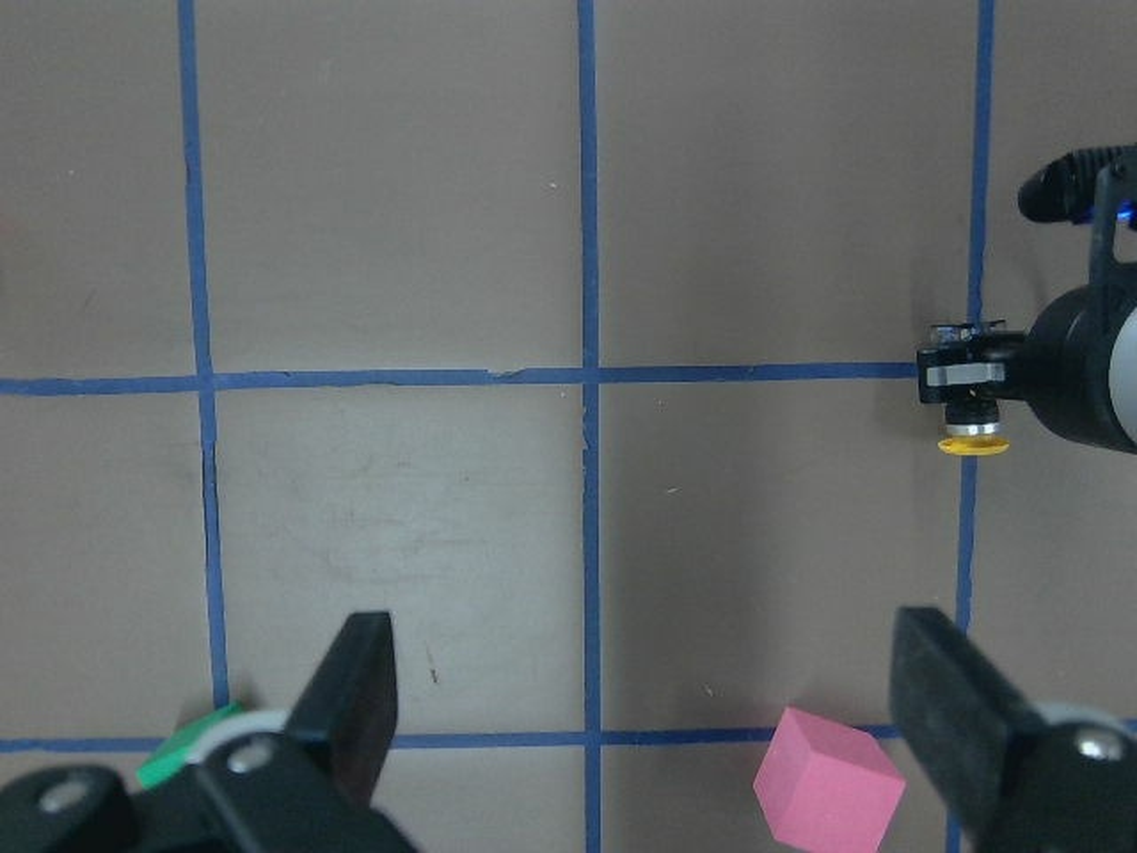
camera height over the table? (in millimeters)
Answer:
It's 516 mm up.
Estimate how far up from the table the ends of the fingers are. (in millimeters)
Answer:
The drop is 362 mm.
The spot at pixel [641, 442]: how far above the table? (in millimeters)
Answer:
Its height is 0 mm.
